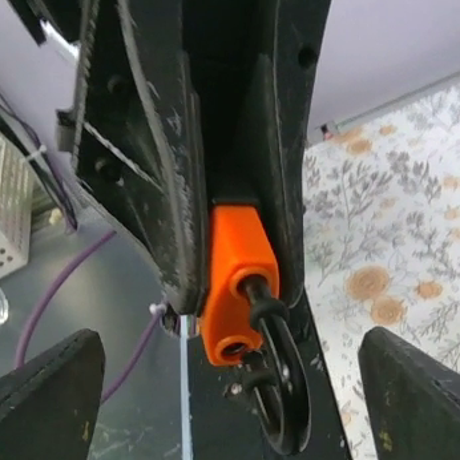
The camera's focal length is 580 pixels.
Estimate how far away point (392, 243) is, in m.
0.535
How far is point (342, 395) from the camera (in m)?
0.443
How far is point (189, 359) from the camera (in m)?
0.536
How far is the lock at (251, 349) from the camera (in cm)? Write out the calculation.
True size ~ 7.1 cm
Opposite edges: (214, 204), (278, 452)
Size in pixels = sqrt((278 - 214)**2 + (452 - 204)**2) = 256 px
Distance = focal length * true size / size in pixels = 580 * 7.1 / 256 = 16.1 cm
